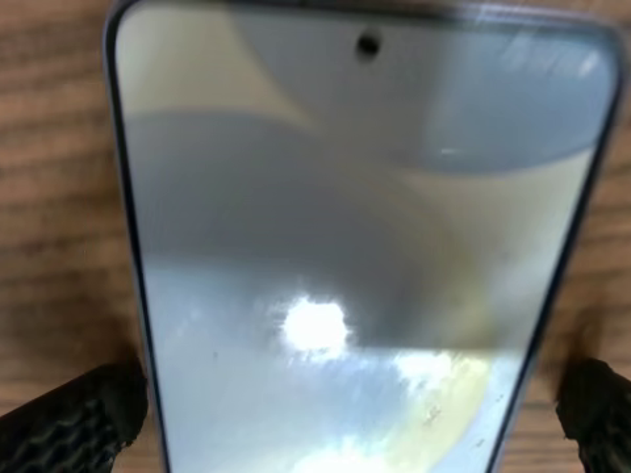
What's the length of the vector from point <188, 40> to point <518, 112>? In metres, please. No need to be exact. Straight line: 0.06 metres.
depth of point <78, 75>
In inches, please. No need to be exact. About 3 inches from the camera.
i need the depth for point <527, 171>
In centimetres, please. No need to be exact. It's 7 centimetres away.
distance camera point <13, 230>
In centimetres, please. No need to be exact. It's 8 centimetres away.
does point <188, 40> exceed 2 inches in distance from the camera yes
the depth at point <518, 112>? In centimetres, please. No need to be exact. Maybe 7 centimetres.
